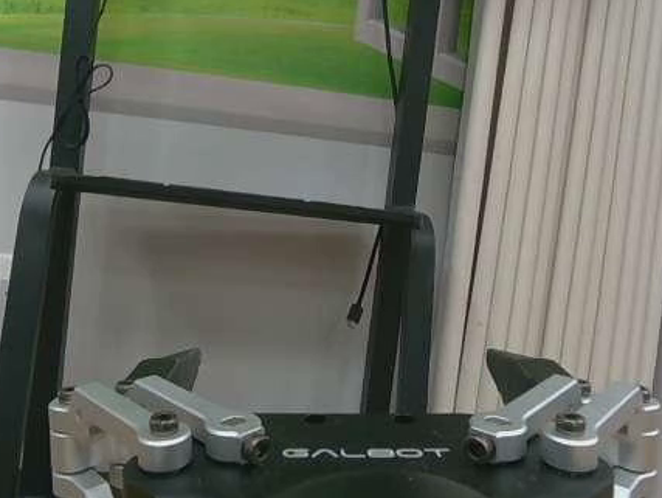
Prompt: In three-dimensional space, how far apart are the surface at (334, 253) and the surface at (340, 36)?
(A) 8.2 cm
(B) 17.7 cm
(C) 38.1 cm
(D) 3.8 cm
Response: C

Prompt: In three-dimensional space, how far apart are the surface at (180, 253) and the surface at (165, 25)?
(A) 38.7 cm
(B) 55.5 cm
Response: A

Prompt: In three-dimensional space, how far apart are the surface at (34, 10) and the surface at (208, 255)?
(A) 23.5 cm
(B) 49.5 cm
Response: B

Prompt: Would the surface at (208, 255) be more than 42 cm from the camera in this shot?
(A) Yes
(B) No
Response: A

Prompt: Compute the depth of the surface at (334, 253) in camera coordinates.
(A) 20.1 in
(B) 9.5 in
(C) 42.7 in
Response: C

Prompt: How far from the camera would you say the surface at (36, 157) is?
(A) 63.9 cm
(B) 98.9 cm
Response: B

